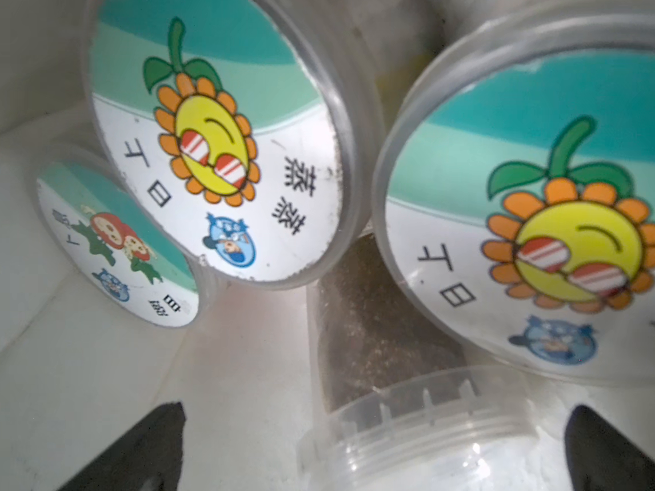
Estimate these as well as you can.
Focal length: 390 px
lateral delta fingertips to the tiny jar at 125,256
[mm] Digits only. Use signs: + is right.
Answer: -97
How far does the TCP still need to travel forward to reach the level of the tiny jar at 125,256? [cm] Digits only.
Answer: 6.0
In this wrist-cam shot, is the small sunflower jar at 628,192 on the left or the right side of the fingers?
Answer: right
